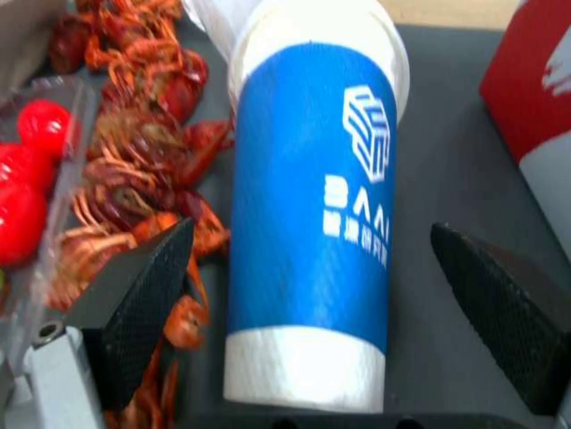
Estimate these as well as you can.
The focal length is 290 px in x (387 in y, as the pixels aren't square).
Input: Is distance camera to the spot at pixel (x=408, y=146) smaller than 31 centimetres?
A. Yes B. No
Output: A. Yes
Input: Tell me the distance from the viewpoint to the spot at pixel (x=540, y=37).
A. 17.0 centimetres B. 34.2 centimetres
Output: A. 17.0 centimetres
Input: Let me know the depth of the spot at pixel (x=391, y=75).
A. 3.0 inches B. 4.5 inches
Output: B. 4.5 inches
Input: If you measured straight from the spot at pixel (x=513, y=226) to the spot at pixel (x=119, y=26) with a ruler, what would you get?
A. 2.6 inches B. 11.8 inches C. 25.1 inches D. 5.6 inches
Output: B. 11.8 inches
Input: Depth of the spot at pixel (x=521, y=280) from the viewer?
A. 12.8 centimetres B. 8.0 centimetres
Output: B. 8.0 centimetres
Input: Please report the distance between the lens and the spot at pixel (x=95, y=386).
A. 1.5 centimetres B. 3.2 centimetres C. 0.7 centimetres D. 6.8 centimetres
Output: D. 6.8 centimetres
